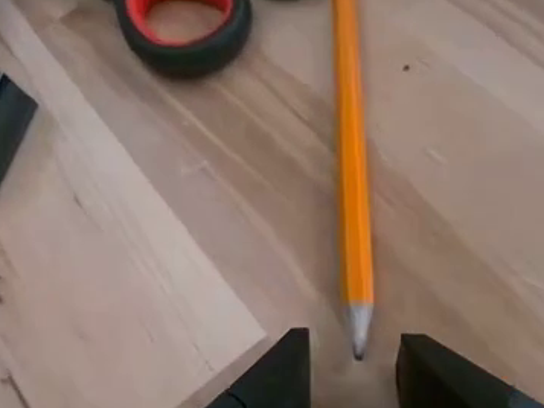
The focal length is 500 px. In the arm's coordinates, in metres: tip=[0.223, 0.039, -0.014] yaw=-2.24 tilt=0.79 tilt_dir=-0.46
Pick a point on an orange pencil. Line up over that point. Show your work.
Orange pencil: pixel (348, 154)
Spot straight below the gripper: (362, 349)
Offset right in the image ~ -0.001 m
Offset up in the image ~ 0.051 m
Image right, in the arm's axes = (cos(yaw), sin(yaw)) = (cos(-2.24), sin(-2.24)) = (-0.620, -0.784)
Image up, in the arm's axes = (-sin(yaw), cos(yaw)) = (0.784, -0.620)
Move = offset right * image right + offset up * image up = -0.001 * (-0.620, -0.784) + 0.051 * (0.784, -0.620) = (0.041, -0.031) m
New position = tip + move = (0.223, 0.039) + (0.041, -0.031) = (0.264, 0.008) m
Distance to move = sqrt(0.041**2 + (-0.031)**2) = 0.051 m
Lined up before moving (within 0.02 m)? 0.051 >= 0.02, so no
